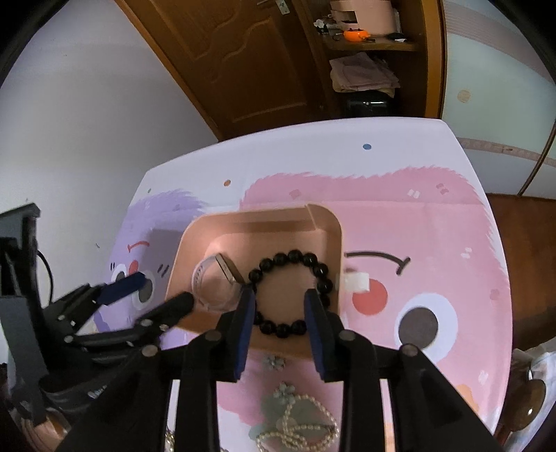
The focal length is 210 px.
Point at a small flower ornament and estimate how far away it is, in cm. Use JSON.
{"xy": [274, 362], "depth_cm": 18.1}
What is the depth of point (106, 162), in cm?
69.0
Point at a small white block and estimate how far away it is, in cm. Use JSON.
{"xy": [356, 282], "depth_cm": 16.3}
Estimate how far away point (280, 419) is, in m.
0.150
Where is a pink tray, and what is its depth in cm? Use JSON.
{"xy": [326, 222], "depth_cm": 20.3}
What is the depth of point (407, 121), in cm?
25.5
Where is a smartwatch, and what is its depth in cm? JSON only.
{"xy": [217, 282], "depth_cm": 24.0}
